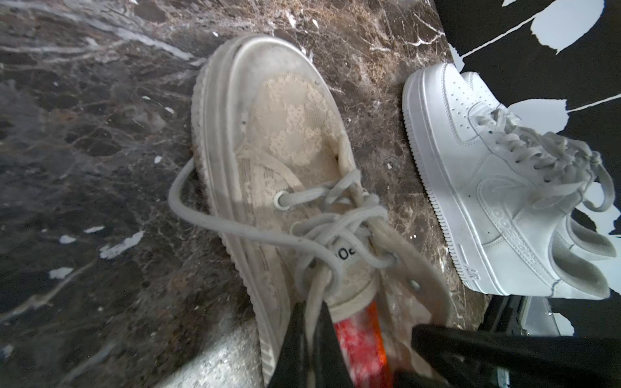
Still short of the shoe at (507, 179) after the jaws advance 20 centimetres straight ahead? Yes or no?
no
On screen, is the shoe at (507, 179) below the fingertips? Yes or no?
No.
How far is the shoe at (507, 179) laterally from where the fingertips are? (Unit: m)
For the shoe at (507, 179): 0.210 metres to the right.
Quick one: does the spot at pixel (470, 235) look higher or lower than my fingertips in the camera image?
In the camera image, the spot at pixel (470, 235) appears higher than the fingertips.
